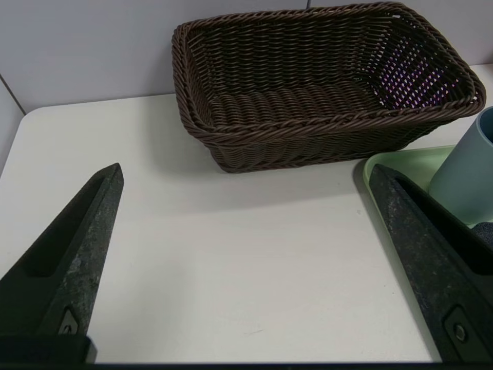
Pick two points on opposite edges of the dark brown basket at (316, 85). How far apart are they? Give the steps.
Real span ≈ 29.7 cm
Edges: (176, 99), (471, 70)
Span in pixels = √((471 - 176)² + (99 - 70)²) = 296 px
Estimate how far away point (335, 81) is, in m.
0.47
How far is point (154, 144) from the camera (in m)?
0.42
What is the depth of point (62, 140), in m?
0.43
